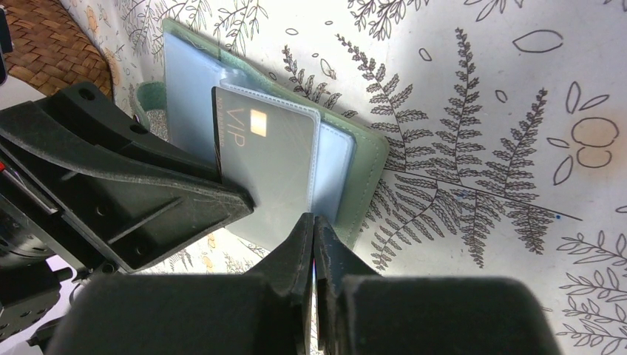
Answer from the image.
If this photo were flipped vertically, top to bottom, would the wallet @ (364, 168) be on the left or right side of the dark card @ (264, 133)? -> right
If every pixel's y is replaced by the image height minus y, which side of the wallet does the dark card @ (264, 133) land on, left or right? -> left
